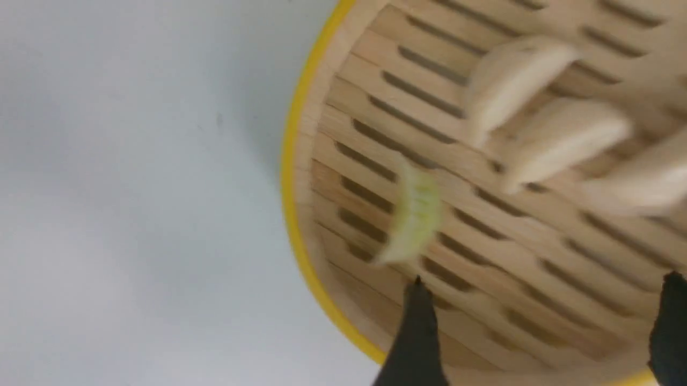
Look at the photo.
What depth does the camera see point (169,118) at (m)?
0.318 m from the camera.
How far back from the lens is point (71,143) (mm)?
I'd say 332 mm.
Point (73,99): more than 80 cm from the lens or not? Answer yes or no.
No.
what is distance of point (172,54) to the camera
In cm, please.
31.9 cm from the camera.
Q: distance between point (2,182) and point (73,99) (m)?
That's roughly 0.079 m.
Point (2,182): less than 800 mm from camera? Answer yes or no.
Yes.
